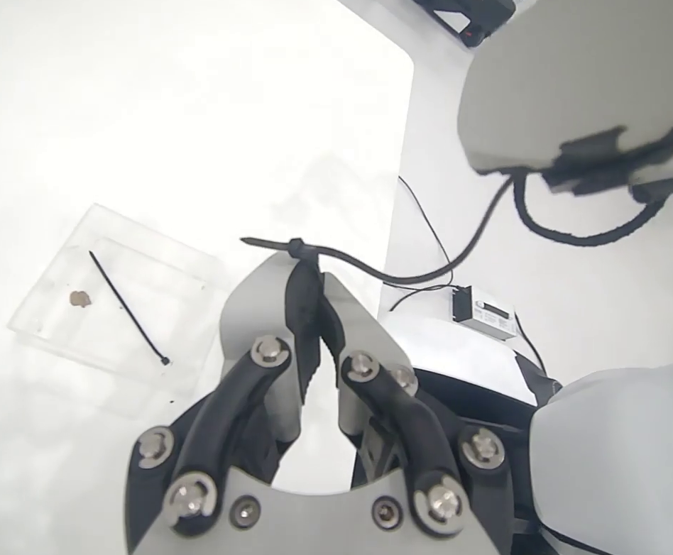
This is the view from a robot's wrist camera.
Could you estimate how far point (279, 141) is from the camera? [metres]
0.367 metres
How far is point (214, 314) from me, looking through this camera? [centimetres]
27.0 centimetres
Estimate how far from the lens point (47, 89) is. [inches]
10.1 inches
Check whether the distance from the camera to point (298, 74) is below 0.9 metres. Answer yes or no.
yes
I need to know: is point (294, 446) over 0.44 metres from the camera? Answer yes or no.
no
